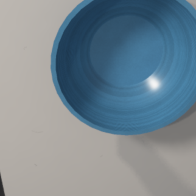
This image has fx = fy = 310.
If I'm looking through this camera, how far away is the point at (34, 63)?
A. 22.3 cm
B. 41.6 cm
=> A. 22.3 cm
Distance of the bowl located at (131, 58) from the lens?
A. 21.8 cm
B. 10.3 cm
=> A. 21.8 cm
Of the point at (56, 19) and the point at (6, 172), which is a longer way from the camera?
A. the point at (56, 19)
B. the point at (6, 172)
=> B. the point at (6, 172)
The point at (192, 142) is how far from the camera?
A. 25.5 cm
B. 42.4 cm
=> A. 25.5 cm
What distance is the point at (128, 102) from the camera at?
A. 22.4 cm
B. 48.0 cm
=> A. 22.4 cm
From where this photo was taken, how far away is the point at (24, 74)?
A. 22.7 cm
B. 10.3 cm
=> A. 22.7 cm
From this vantage point, how far off is the point at (70, 66)?
A. 20.6 cm
B. 11.3 cm
=> A. 20.6 cm
